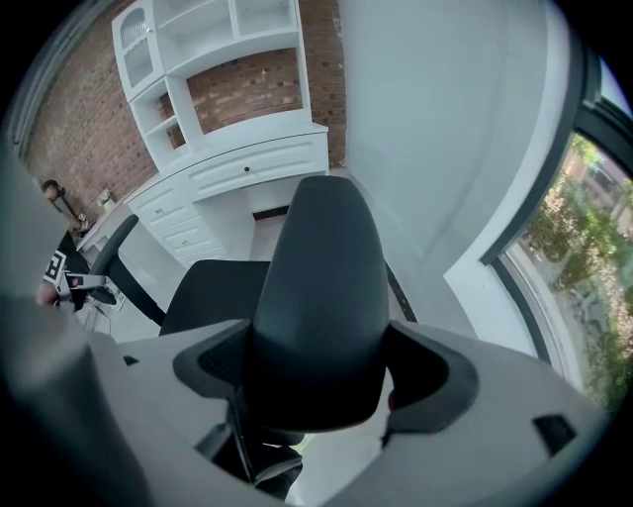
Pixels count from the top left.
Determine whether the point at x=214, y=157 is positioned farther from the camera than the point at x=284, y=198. nope
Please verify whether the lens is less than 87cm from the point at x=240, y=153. yep
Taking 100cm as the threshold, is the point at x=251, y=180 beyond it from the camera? nope
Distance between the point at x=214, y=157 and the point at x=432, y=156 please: A straight line from the point at x=214, y=157 to the point at x=432, y=156 would be 73.8cm long.
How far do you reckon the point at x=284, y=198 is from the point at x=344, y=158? The 3D distance between the point at x=284, y=198 and the point at x=344, y=158 comes to 61.3cm.
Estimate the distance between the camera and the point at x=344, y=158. The range from the camera to the point at x=344, y=158 is 112.2cm.
